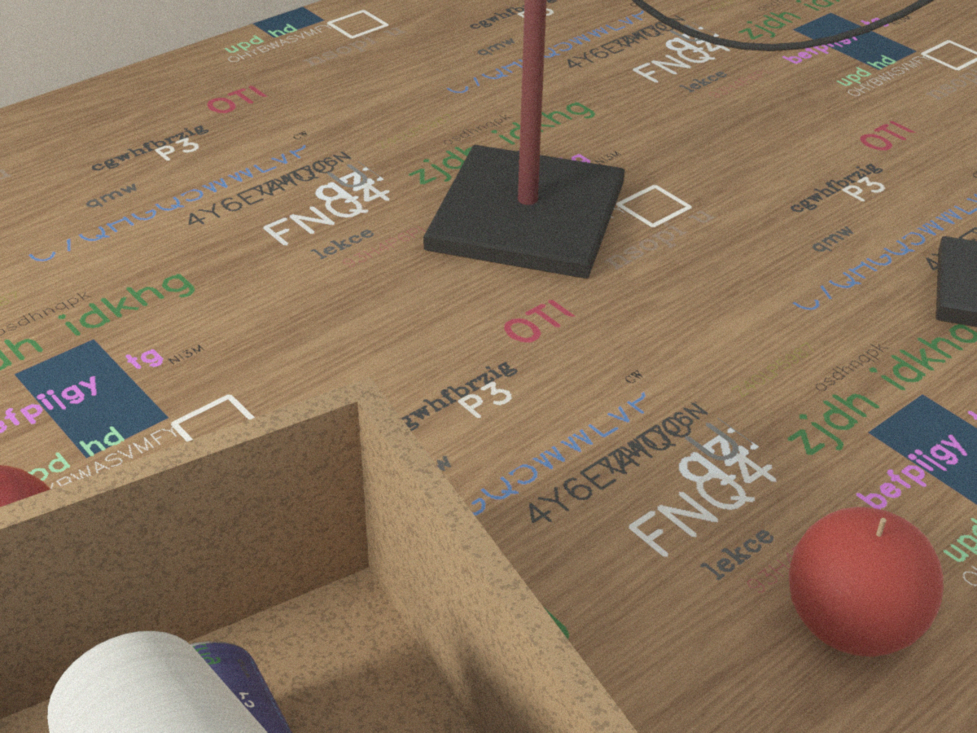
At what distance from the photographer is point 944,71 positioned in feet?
3.650

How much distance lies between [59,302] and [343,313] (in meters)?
0.184

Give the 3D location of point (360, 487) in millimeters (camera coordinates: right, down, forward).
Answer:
(-63, 59, 652)

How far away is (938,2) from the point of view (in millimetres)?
1211

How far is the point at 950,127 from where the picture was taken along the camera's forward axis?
3.424 ft

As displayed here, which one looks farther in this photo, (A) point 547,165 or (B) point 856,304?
(A) point 547,165

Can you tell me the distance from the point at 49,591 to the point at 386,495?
156mm

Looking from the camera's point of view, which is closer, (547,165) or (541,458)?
(541,458)

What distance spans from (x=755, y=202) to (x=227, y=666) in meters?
0.554

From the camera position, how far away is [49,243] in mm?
910

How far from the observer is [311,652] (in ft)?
2.135

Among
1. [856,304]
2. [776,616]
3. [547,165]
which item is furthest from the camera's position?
[547,165]

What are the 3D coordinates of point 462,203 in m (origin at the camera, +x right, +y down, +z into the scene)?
(-0.018, -0.114, 0.928)

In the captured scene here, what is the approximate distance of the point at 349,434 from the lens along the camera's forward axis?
0.626 metres

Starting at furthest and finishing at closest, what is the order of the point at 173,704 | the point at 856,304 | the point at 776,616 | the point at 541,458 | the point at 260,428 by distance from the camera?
the point at 856,304 > the point at 541,458 > the point at 776,616 > the point at 260,428 > the point at 173,704

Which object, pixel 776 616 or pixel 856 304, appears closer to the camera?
pixel 776 616

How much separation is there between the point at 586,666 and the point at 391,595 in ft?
0.618

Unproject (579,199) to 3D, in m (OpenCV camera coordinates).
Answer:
(0.064, -0.118, 0.934)

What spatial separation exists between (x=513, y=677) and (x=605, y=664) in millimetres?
117

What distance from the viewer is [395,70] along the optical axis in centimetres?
110.1

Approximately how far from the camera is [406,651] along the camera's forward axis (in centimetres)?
65.2

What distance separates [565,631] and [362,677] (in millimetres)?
104

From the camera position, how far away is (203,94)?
3.499 ft
